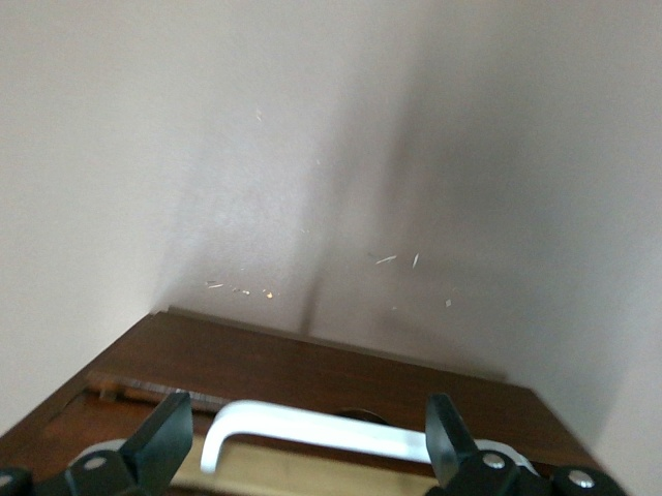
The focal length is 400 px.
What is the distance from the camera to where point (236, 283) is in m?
0.33

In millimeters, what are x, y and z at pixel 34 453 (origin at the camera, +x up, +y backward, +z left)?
(-90, -179, 135)

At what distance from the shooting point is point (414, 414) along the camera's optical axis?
0.26m

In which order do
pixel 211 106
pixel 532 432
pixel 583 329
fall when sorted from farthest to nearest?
1. pixel 583 329
2. pixel 211 106
3. pixel 532 432

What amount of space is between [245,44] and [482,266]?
0.25m

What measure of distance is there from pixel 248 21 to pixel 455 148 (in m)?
0.18

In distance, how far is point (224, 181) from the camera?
12.18 inches

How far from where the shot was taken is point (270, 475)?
0.19m

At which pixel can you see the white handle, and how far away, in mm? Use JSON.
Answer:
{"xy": [310, 429], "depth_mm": 182}

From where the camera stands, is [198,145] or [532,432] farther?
[198,145]

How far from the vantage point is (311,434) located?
0.598 feet

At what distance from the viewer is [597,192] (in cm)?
32.2

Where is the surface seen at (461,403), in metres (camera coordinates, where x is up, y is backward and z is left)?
(-0.109, -0.288, -0.092)

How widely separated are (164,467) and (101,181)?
0.818 ft

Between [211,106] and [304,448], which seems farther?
[211,106]

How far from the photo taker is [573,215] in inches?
12.79

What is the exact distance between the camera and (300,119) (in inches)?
11.86

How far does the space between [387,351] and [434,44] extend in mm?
245
